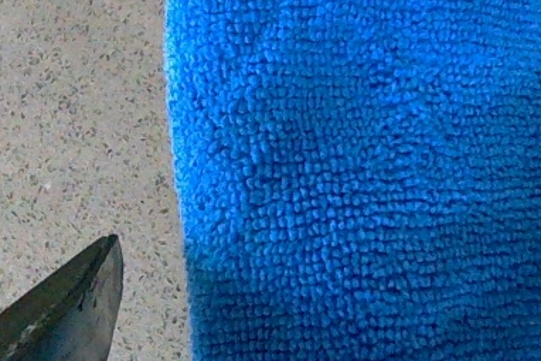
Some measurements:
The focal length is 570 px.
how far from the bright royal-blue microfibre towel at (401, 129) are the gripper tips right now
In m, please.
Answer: 0.026 m in a straight line.
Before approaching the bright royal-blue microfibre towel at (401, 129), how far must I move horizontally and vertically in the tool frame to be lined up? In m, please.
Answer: It's 0.010 m right and 0.023 m up.
